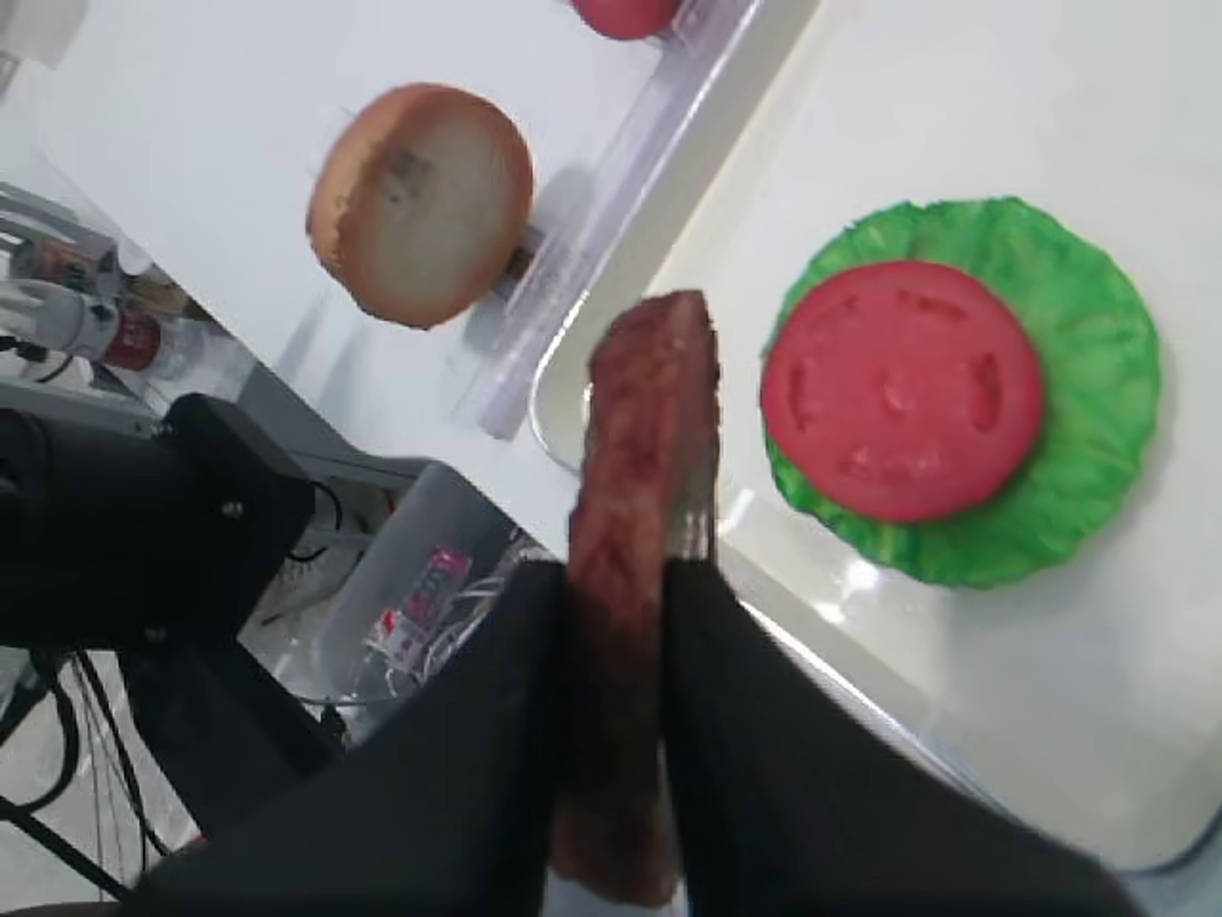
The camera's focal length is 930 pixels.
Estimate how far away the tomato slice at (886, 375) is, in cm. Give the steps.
Physical size: about 8.4 cm
Edge pixels: (803, 302), (1005, 479)
Apparent size = sqrt((1005 - 803)^2 + (479 - 302)^2) = 269 px
Depth = focal length * physical size / apparent size = 930 * 8.4 / 269 = 29.0 cm
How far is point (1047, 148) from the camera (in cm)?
31.4
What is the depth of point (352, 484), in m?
1.433
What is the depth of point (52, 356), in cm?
120.8
